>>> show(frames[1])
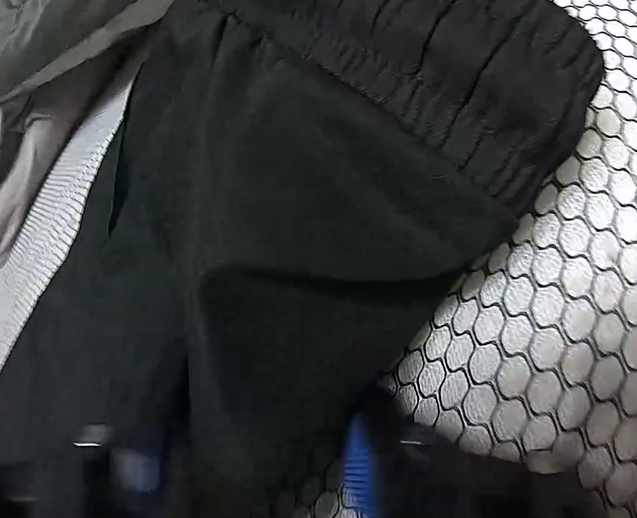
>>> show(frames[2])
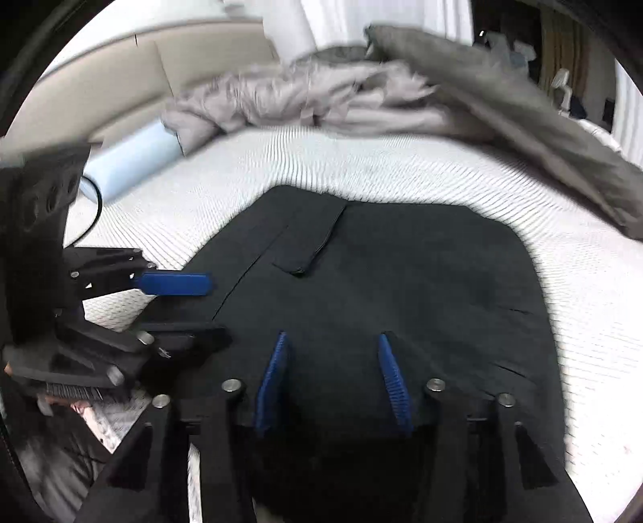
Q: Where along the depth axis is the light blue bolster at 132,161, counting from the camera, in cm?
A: 54.3
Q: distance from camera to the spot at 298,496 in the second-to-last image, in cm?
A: 16.1
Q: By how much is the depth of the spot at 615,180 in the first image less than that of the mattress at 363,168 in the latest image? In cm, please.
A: 29.6
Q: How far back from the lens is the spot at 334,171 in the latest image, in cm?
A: 41.2
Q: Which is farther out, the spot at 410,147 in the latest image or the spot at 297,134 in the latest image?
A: spot at 297,134 in the latest image
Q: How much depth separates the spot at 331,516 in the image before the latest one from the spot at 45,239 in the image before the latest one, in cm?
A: 34.4
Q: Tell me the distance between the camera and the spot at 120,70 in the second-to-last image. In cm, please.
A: 59.8
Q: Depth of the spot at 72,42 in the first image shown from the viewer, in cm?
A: 43.1
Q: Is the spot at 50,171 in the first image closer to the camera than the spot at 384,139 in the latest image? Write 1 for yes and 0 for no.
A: 0
